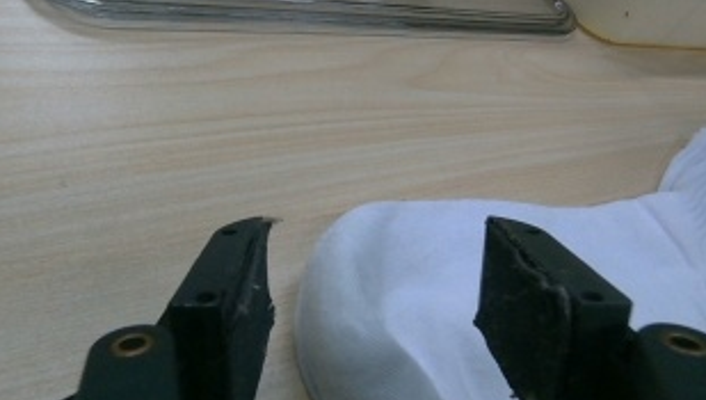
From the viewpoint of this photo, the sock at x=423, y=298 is 5.4 inches away.
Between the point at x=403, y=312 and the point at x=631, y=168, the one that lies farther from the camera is the point at x=631, y=168.
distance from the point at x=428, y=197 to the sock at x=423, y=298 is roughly 2.1 inches
